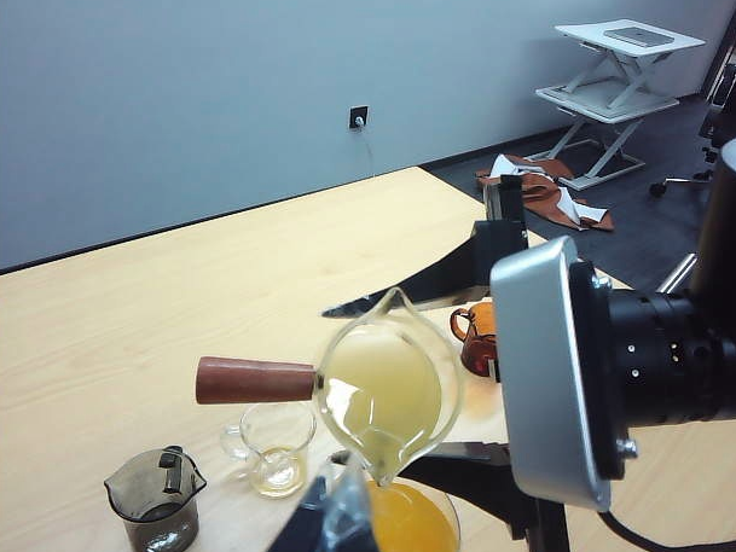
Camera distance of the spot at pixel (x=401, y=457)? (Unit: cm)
21.5
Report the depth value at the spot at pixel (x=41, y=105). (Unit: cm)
162.4
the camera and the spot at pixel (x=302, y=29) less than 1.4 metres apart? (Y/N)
N
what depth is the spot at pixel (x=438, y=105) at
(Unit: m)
2.681
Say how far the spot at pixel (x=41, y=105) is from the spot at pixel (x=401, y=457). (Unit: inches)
70.6
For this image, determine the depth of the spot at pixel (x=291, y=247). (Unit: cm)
77.1
